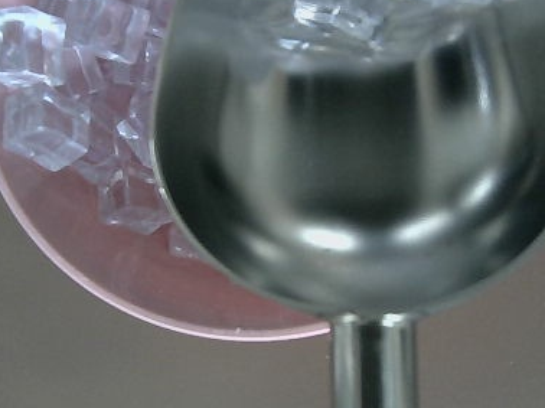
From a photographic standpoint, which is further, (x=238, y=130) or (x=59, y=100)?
(x=59, y=100)

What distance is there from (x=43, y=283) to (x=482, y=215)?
24.3 centimetres

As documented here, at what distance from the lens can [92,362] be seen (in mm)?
319

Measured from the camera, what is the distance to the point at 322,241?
0.144m

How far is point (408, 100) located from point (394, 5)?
0.073 feet

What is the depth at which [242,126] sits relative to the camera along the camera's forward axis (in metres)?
0.153

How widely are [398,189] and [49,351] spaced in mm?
234

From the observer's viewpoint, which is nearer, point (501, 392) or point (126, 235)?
point (126, 235)

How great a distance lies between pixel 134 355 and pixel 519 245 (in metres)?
0.221

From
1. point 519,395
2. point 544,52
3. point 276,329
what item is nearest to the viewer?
point 544,52

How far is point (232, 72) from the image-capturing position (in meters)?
0.156

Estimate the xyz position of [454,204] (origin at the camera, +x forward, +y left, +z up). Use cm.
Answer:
(14.4, -4.0, 0.0)

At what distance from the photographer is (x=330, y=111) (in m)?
0.152

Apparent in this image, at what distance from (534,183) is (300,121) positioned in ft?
0.176

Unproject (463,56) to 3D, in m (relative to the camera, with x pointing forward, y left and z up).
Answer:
(0.151, -0.044, 0.034)

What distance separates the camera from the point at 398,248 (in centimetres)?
14.1

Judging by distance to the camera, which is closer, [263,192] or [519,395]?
[263,192]

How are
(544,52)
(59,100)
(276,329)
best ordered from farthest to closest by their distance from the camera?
(59,100) → (276,329) → (544,52)

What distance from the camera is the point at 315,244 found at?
0.144 metres

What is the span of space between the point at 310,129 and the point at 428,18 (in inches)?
1.48

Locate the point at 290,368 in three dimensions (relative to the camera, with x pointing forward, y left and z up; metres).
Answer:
(0.302, -0.008, -0.075)

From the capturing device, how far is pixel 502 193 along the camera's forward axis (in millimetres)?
143

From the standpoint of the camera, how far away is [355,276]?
13.7cm
